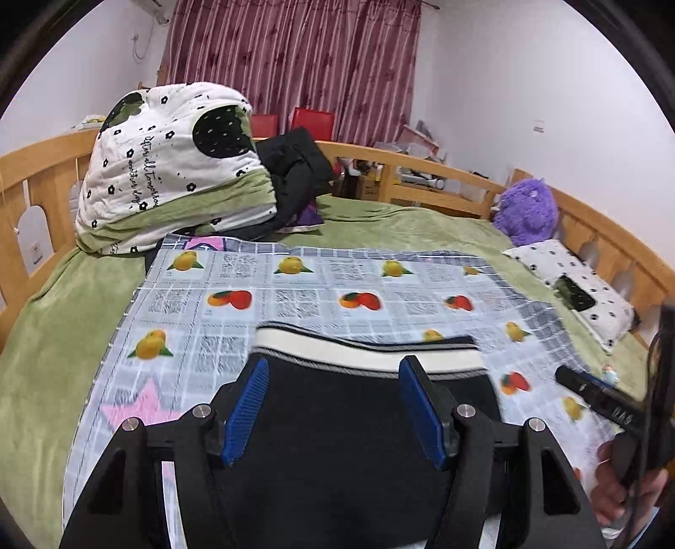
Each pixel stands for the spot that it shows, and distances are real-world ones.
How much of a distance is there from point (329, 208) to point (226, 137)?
0.498 metres

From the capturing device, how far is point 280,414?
0.260 meters

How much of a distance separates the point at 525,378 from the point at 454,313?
0.213 metres

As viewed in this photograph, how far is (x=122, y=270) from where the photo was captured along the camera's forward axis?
0.491 meters

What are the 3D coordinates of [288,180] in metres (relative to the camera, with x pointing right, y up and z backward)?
(-0.131, 0.330, -0.700)

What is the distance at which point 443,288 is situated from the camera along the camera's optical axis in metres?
0.593

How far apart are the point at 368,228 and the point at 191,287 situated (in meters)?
0.599

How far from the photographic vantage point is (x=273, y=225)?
66.6cm

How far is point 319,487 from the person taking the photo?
0.199m

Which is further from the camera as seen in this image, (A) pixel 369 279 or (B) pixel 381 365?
(A) pixel 369 279

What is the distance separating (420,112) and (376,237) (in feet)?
7.097

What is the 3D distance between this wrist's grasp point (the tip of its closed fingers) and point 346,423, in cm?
16.9

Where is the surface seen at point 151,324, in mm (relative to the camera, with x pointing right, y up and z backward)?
(-316, -53, -369)

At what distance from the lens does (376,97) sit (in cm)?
189.4

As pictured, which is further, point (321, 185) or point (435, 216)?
point (435, 216)

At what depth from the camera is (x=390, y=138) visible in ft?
7.143

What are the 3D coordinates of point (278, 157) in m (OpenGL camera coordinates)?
(-0.178, 0.440, -0.745)

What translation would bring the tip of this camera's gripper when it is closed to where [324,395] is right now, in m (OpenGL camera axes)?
(-0.010, -0.082, -0.155)

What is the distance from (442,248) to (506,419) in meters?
0.636

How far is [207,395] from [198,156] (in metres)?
0.534

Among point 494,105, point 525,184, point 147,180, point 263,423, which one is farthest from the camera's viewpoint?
point 494,105

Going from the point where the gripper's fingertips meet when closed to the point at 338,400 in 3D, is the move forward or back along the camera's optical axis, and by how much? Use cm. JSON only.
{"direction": "forward", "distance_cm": 15.1}

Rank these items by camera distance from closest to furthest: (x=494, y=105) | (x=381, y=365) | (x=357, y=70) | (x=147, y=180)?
1. (x=381, y=365)
2. (x=147, y=180)
3. (x=494, y=105)
4. (x=357, y=70)

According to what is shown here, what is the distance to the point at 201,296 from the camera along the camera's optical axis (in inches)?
17.44

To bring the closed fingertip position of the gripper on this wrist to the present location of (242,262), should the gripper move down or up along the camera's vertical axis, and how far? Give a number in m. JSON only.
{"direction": "up", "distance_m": 0.106}

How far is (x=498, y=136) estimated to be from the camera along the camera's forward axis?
125.0cm

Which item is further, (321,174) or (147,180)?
(321,174)
